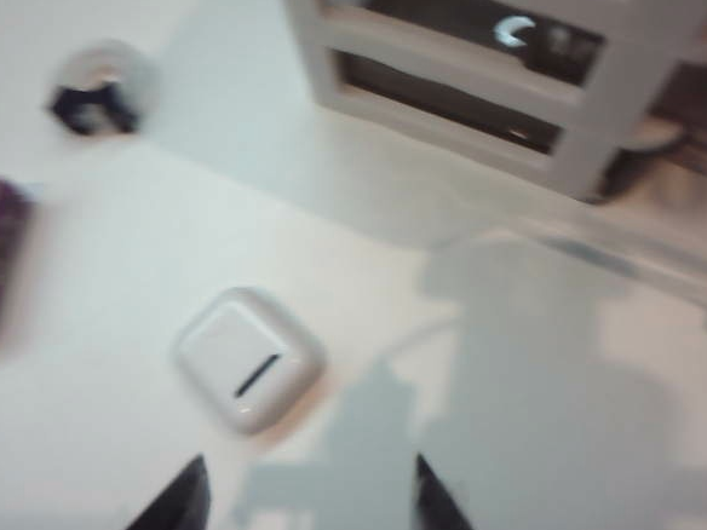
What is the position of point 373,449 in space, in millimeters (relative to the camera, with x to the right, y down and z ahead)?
(8, 74, 220)

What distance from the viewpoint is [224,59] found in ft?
0.949

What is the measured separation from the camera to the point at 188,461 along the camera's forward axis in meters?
0.227

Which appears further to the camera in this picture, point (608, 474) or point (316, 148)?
point (316, 148)

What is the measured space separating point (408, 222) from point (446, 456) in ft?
0.331

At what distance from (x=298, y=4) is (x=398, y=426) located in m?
0.167

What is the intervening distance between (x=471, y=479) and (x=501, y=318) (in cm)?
6.5

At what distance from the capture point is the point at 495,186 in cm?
24.9

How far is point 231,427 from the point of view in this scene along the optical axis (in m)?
0.228

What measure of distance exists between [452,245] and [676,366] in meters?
0.101

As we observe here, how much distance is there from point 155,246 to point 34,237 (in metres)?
0.061

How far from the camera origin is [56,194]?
274 millimetres

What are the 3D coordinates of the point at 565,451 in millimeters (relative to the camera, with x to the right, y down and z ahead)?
(82, 72, 212)

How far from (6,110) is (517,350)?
0.285 meters

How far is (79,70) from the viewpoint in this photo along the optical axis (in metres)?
0.276

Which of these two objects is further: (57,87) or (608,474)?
(57,87)

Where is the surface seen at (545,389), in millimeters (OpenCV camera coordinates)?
(77, 50, 220)

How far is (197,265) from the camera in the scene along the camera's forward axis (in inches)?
9.98

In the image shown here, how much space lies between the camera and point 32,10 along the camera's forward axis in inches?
12.44

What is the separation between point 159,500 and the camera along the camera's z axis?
0.277 feet
